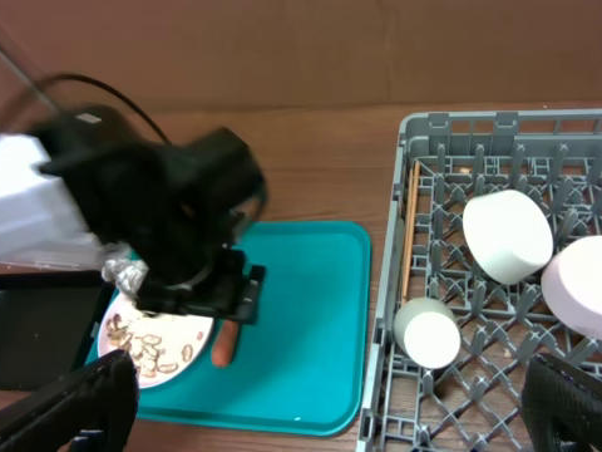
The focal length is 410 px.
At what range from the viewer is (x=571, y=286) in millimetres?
415

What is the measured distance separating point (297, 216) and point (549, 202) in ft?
1.257

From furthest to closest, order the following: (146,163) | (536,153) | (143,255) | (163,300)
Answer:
1. (536,153)
2. (163,300)
3. (143,255)
4. (146,163)

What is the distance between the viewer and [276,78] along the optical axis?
79.3cm

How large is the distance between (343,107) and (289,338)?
1.545 ft

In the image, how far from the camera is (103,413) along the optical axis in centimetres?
8.5

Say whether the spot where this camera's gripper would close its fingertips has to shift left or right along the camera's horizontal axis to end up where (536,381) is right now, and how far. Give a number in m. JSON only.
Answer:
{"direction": "right", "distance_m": 0.046}

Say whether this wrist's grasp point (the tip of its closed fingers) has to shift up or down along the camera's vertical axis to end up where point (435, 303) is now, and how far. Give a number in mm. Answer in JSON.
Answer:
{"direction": "down", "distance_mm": 52}

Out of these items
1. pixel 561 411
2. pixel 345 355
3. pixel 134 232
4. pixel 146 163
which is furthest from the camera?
pixel 345 355

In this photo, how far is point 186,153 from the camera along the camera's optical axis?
0.335 metres

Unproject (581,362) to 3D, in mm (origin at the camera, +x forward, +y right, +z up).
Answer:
(432, 314, -153)

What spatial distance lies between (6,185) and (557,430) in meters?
0.291

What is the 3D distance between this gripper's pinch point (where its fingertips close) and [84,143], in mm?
242

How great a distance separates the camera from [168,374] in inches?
22.84

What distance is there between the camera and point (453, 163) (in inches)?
25.23

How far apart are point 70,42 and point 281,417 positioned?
0.834 metres

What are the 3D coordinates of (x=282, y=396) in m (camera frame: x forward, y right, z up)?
(0.528, -0.023, -0.219)

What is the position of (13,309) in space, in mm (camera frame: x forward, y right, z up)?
(733, -496, -144)

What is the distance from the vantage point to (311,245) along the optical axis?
0.644m

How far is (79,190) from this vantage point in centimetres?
26.8

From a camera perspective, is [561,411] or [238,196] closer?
[561,411]

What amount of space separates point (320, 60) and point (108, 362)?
72.6 cm

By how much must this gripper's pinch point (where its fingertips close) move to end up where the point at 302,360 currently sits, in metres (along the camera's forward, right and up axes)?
(0.452, -0.003, -0.146)

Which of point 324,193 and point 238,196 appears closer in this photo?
point 238,196

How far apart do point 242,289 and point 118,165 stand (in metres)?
0.184

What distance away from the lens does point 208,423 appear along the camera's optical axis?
1.738 feet

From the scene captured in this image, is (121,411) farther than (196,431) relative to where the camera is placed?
No
